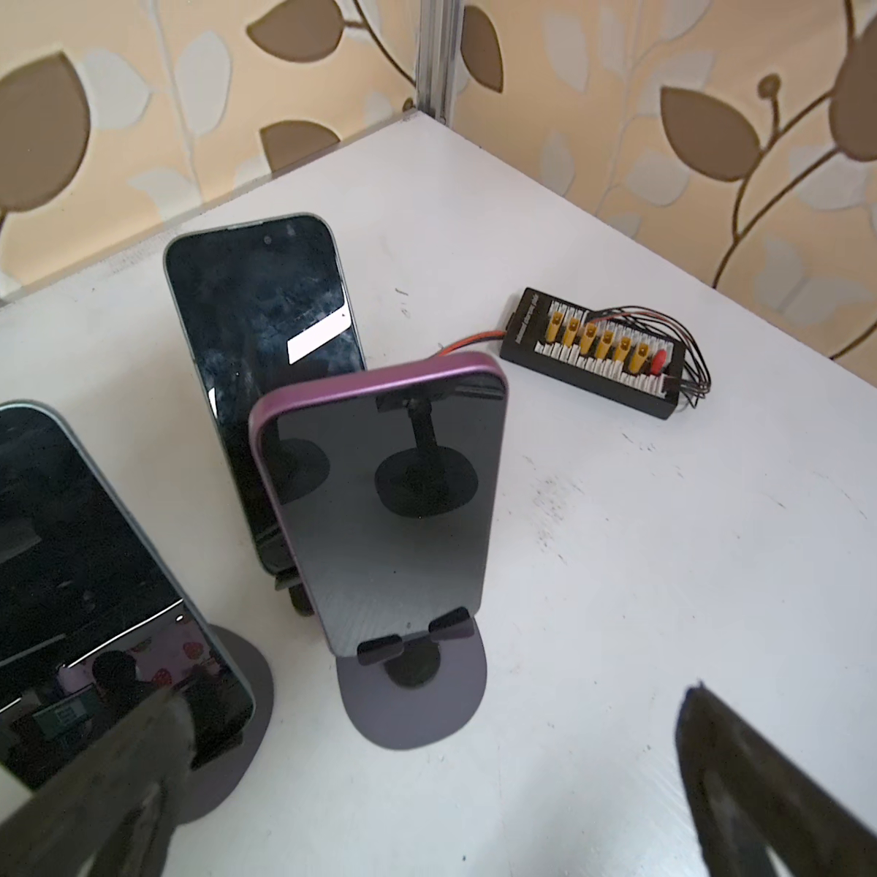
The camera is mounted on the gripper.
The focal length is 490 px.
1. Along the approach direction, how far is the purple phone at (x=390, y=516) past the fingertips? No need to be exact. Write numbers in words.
Seven centimetres
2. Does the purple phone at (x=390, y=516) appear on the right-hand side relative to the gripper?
No
